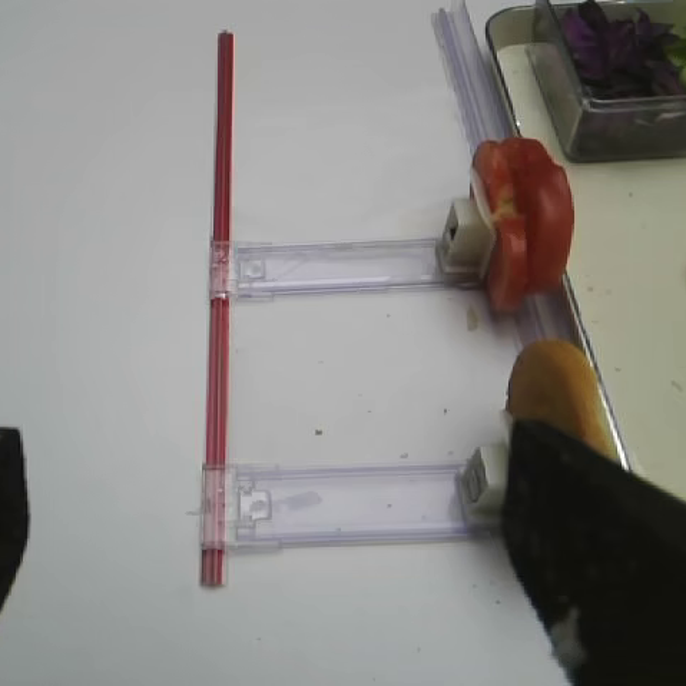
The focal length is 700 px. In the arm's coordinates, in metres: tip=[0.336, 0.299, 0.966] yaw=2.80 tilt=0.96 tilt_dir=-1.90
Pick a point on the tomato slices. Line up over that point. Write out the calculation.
Tomato slices: at (522, 221)
Spot straight below the gripper: (272, 655)
Gap right in the picture ~ 0.126 m
Gap up in the picture ~ 0.181 m
Picture right, in the arm's axes = (cos(yaw), sin(yaw)) = (cos(2.80), sin(2.80)) = (-0.942, 0.335)
Picture up, in the arm's axes = (-sin(yaw), cos(yaw)) = (-0.335, -0.942)
Move = gap right * picture right + gap up * picture up = 0.126 * (-0.942, 0.335) + 0.181 * (-0.335, -0.942) = (-0.179, -0.128) m
Goal = tip + move = (0.336, 0.299) + (-0.179, -0.128) = (0.157, 0.171) m
Length of the move = sqrt((-0.179)**2 + (-0.128)**2) = 0.220 m
Lined up before moving (within 0.02 m)? 0.220 >= 0.02, so no
